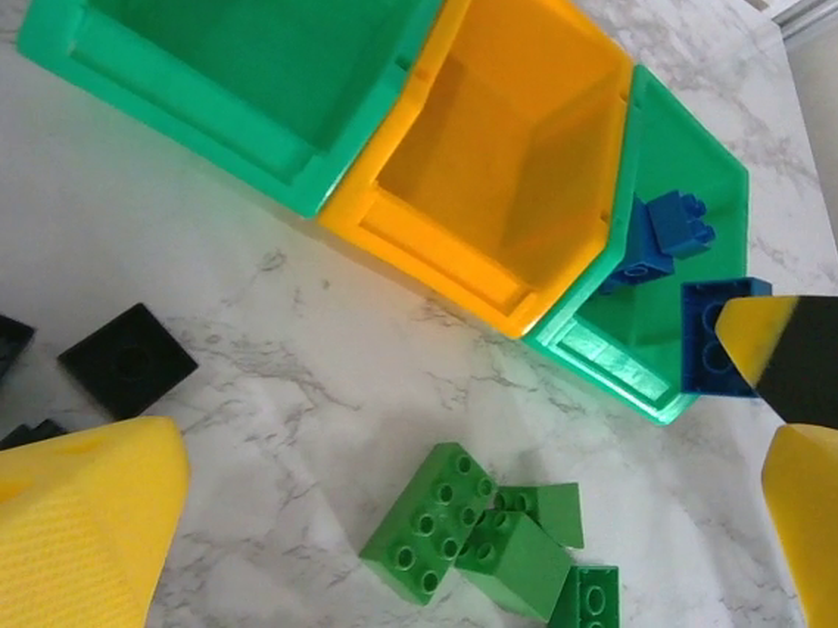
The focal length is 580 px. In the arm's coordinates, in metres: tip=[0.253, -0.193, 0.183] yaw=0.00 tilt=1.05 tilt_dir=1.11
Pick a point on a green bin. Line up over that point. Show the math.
Green bin: at (251, 53)
Going straight down, the gripper lands at: (208, 472)
Gap right in the image ≈ -0.014 m, after correcting for the viewing angle (in raw pixels, the point is right of the landing spot)
Gap up in the image ≈ 0.195 m
Image right, in the arm's axes = (cos(yaw), sin(yaw)) = (cos(0.00), sin(0.00)) = (1.000, 0.000)
Image up, in the arm's axes = (-sin(yaw), cos(yaw)) = (0.000, 1.000)
Move = gap right × image right + gap up × image up = -0.014 × (1.000, 0.000) + 0.195 × (0.000, 1.000) = (-0.014, 0.195) m
New position = tip + move = (0.253, -0.193) + (-0.014, 0.195) = (0.239, 0.002) m
Distance to move = √((-0.014)² + 0.195²) = 0.196 m
Lined up to begin with (within 0.02 m)? 0.196 ≥ 0.02, so no
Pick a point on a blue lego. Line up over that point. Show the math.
Blue lego: at (697, 348)
Going straight down, the gripper lands at: (208, 472)
Gap right in the image ≈ 0.163 m
Gap up in the image ≈ 0.053 m
Image right, in the arm's axes = (cos(yaw), sin(yaw)) = (cos(0.00), sin(0.00)) = (1.000, 0.000)
Image up, in the arm's axes = (-sin(yaw), cos(yaw)) = (0.000, 1.000)
Move = gap right × image right + gap up × image up = 0.163 × (1.000, 0.000) + 0.053 × (0.000, 1.000) = (0.163, 0.053) m
New position = tip + move = (0.253, -0.193) + (0.163, 0.053) = (0.416, -0.140) m
Distance to move = √(0.163² + 0.053²) = 0.171 m
Lined up to begin with (within 0.02 m)? 0.171 ≥ 0.02, so no
